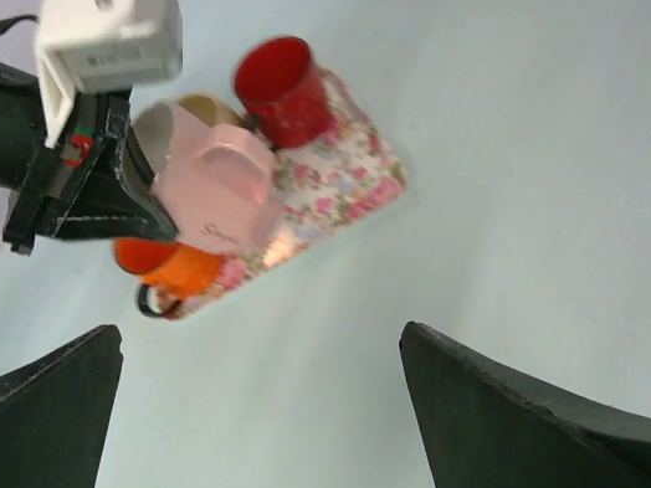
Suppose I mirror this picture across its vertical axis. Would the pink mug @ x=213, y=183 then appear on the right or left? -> Right.
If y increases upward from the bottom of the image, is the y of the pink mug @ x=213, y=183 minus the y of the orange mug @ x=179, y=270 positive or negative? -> Positive.
